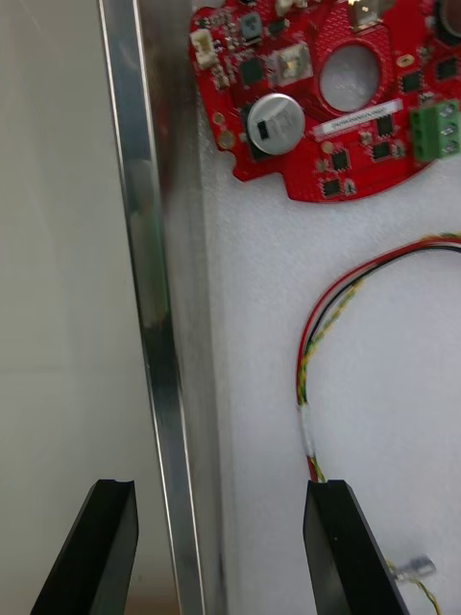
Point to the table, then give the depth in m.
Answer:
[58, 240], 0.149 m

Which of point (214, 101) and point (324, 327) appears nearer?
point (214, 101)

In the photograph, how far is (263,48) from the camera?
0.112m

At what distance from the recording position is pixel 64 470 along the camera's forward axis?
0.180m

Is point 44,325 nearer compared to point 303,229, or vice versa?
point 303,229

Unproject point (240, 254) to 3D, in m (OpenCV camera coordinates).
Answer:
(0.007, -0.019, 0.140)

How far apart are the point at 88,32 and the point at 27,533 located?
0.227 m

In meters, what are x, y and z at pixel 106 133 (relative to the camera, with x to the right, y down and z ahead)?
(-0.042, -0.063, 0.137)

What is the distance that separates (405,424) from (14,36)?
0.204m

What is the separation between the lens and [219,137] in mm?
124

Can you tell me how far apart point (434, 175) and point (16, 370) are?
0.601 feet

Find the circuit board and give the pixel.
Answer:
[327,95]

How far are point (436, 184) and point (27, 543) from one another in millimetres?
248

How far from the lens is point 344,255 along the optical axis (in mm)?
137

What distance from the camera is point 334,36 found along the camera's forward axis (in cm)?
11.1

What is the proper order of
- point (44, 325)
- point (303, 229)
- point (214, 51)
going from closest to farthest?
point (214, 51) → point (303, 229) → point (44, 325)

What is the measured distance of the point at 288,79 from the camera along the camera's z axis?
0.379ft

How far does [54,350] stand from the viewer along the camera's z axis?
0.535 feet

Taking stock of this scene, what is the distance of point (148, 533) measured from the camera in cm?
18.6
